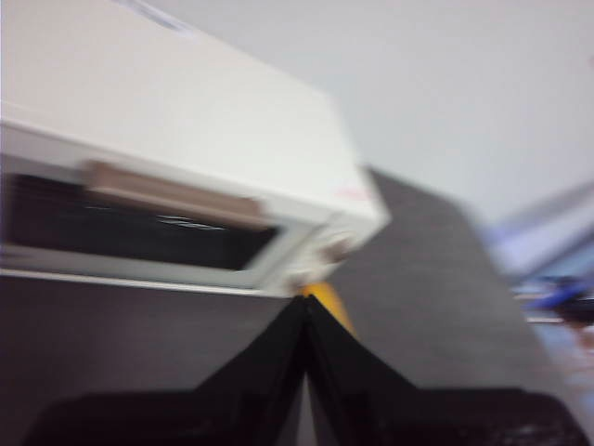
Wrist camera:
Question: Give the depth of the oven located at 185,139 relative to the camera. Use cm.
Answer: 32.5

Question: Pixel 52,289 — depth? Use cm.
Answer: 40.1

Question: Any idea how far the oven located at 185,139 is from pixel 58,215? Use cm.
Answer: 11.1

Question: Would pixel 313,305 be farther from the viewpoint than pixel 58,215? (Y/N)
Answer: N

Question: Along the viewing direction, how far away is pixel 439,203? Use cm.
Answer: 108.2

